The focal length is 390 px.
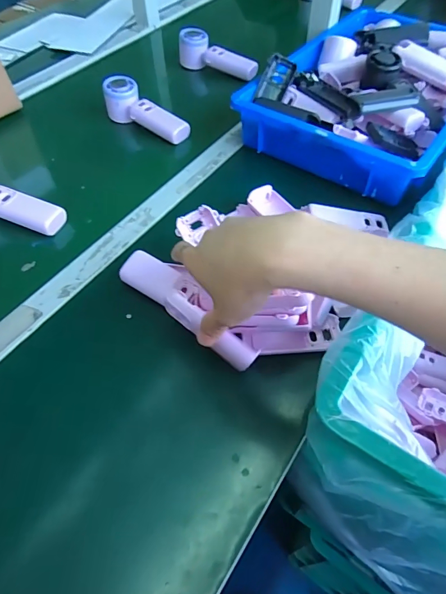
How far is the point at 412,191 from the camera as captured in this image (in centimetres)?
56.5

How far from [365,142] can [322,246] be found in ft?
1.128

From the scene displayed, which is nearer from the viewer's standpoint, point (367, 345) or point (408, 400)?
point (367, 345)

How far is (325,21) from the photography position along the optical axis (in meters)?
0.698

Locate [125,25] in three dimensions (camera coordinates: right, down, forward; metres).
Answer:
(-0.229, -0.638, 0.922)

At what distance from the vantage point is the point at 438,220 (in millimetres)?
437

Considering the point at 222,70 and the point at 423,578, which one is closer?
the point at 423,578

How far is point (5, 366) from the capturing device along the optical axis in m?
0.405

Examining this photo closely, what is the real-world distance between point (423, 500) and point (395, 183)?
37.4cm

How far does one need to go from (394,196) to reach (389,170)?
4.4 cm

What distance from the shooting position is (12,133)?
0.734 m

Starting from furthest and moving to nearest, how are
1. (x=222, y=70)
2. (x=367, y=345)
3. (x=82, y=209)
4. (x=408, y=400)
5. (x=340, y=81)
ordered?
(x=82, y=209), (x=222, y=70), (x=340, y=81), (x=408, y=400), (x=367, y=345)

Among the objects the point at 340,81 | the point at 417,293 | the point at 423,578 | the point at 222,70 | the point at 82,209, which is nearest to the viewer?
the point at 417,293

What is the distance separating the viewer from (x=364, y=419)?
0.312 m

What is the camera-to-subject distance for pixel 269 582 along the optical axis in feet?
2.833

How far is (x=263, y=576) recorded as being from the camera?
0.847 m

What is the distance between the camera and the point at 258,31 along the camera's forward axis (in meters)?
1.359

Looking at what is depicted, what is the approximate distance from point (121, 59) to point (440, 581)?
107.4 centimetres

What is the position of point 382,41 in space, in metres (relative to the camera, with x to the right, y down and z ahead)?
(0.269, -0.432, 0.662)

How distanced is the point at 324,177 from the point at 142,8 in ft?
2.185

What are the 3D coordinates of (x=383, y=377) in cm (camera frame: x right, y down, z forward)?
(14.3, 7.2, 35.1)

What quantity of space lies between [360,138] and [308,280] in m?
0.355

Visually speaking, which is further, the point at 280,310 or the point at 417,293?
the point at 280,310
